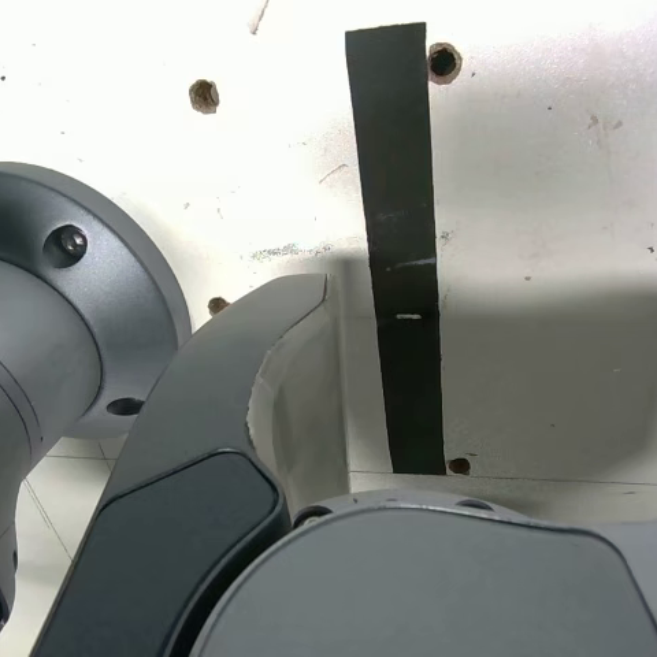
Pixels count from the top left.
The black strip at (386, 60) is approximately 19mm in width.
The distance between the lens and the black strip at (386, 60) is 134mm.
